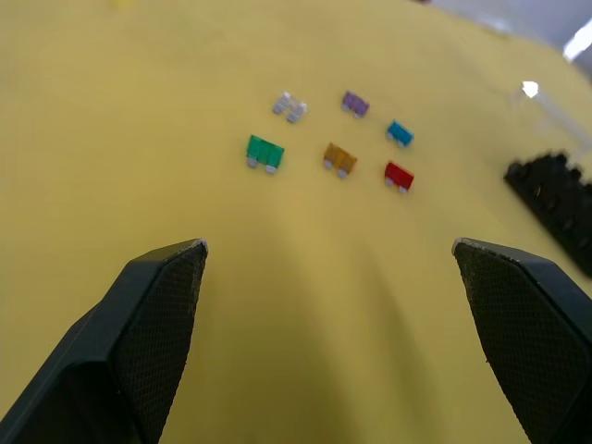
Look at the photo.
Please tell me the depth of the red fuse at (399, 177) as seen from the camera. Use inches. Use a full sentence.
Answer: From the viewpoint of this photo, the red fuse at (399, 177) is 8.6 inches away.
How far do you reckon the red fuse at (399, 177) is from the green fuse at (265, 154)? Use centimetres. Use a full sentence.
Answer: The direct distance between the red fuse at (399, 177) and the green fuse at (265, 154) works out to 8.6 centimetres.
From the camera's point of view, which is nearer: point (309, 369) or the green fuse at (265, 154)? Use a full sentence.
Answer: Between point (309, 369) and the green fuse at (265, 154), the one more in the foreground is point (309, 369).
